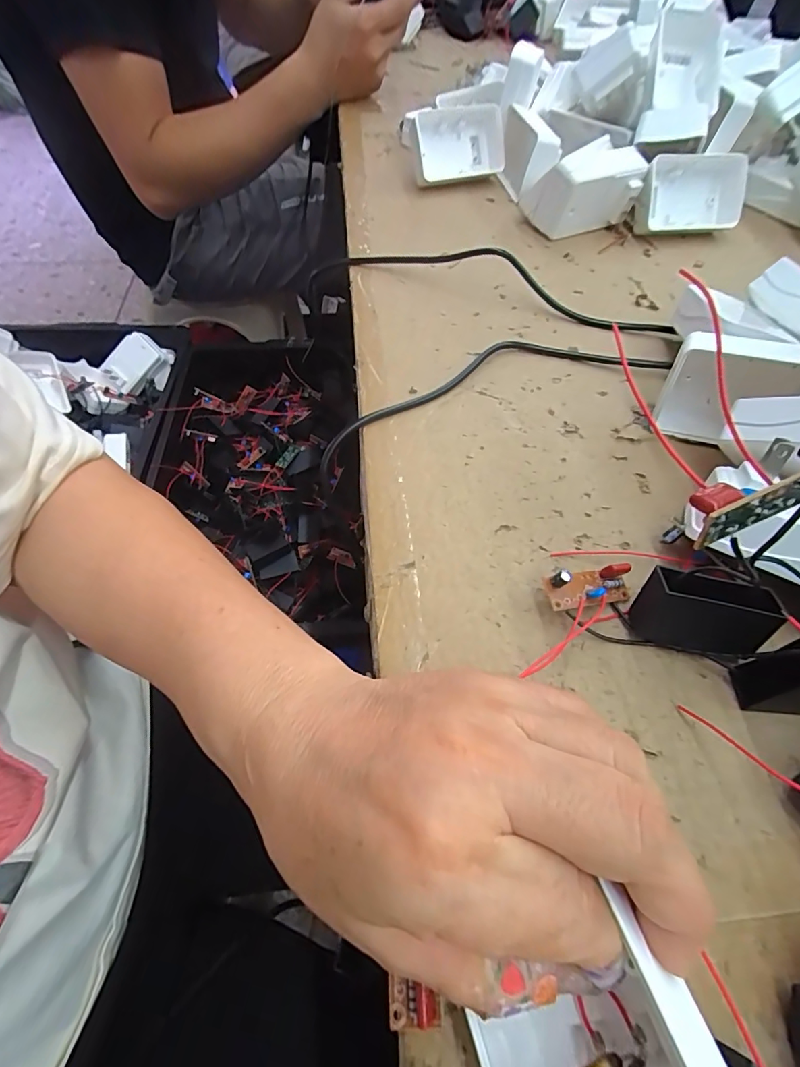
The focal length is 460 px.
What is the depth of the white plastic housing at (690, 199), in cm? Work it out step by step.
Edge pixels: (637, 196), (745, 196)
Actual size ~ 9.6 cm
Apparent size = 745 - 637 = 108 px
Distance = focal length * actual size / apparent size = 460 * 9.6 / 108 = 40.9 cm
